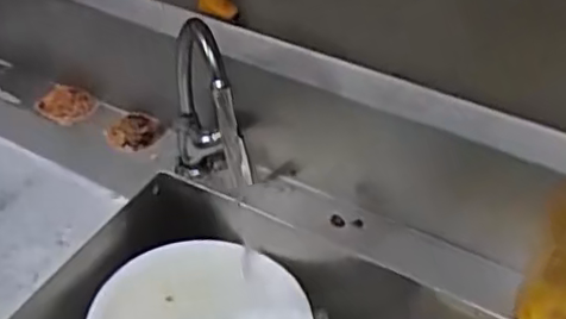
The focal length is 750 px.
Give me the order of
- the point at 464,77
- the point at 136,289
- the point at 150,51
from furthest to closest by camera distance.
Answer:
the point at 150,51, the point at 136,289, the point at 464,77

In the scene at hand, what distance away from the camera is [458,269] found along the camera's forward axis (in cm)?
78.9

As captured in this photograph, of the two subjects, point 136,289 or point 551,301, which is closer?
point 551,301

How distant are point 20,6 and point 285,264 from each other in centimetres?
48.3

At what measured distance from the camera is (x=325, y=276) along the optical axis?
0.832 metres

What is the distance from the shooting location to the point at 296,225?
833 millimetres

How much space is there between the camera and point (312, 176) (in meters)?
0.858

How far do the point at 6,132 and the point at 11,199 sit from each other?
0.135 metres

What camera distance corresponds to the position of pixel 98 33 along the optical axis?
0.934 metres

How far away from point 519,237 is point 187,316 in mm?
353

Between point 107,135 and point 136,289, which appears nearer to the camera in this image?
point 136,289

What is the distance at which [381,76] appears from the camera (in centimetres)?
73.5

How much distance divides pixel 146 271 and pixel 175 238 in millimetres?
52

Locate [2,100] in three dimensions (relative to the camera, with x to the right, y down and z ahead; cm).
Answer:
(-38.1, -8.0, 100.1)

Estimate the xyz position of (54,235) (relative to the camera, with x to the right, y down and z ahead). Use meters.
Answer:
(-0.284, 0.093, 0.909)

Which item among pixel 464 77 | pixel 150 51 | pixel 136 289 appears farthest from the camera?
pixel 150 51

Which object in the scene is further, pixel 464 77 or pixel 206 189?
pixel 206 189

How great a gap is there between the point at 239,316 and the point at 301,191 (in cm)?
15.5

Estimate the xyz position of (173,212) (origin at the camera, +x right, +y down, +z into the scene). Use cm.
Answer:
(-12.9, 6.2, 86.7)

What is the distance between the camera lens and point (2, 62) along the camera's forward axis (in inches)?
41.84

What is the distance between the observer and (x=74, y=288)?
82.7cm

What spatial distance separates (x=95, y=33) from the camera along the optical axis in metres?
0.937

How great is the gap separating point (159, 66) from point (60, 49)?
15.4 cm
